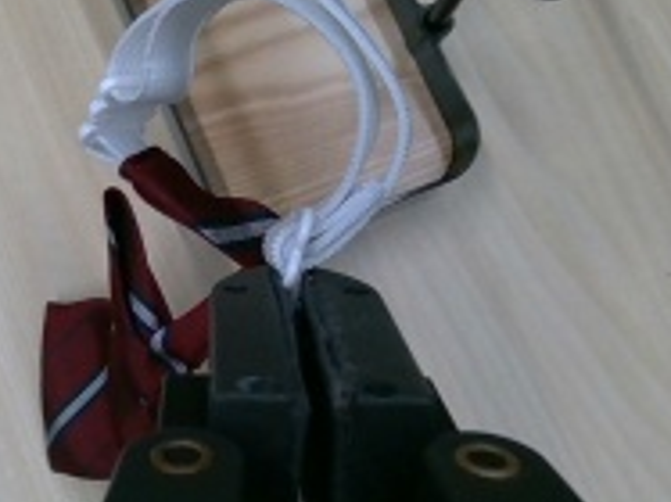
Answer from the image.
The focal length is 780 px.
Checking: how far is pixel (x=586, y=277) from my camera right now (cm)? I'd say 32.2 cm.
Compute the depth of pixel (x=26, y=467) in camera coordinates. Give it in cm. About 26.5 cm.
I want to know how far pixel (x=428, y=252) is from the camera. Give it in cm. Depth: 31.0 cm.
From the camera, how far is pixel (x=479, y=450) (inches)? I'd estimate 2.9 in.
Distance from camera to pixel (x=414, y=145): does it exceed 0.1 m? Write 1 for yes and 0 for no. 1
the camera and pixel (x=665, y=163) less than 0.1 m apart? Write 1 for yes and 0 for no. 0
